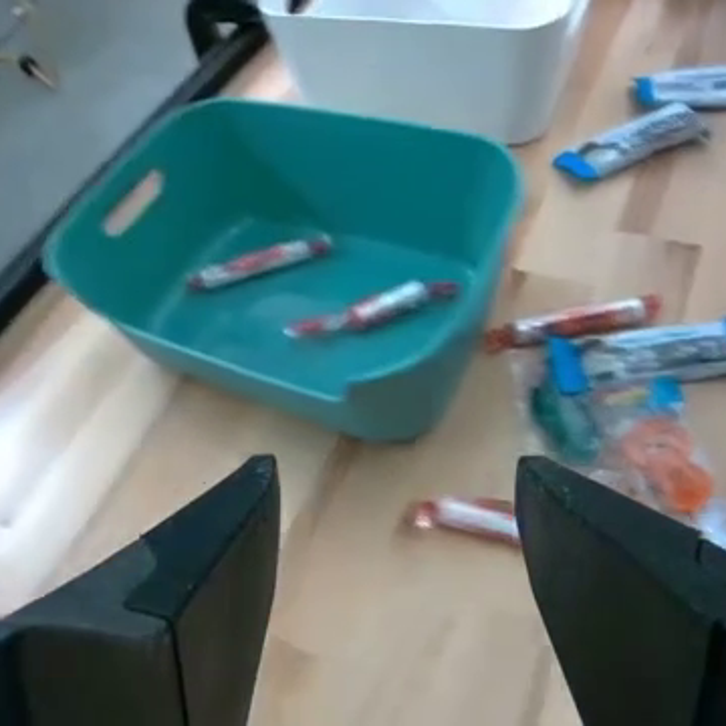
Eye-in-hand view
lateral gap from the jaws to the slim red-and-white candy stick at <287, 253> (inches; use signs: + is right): -1.6
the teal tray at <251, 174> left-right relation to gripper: left
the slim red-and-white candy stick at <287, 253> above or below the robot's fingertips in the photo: above
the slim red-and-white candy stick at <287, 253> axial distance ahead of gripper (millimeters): 276
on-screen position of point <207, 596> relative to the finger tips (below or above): below
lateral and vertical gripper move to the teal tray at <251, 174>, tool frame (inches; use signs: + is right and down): [-2.5, -1.3]
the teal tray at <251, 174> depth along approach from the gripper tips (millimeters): 302
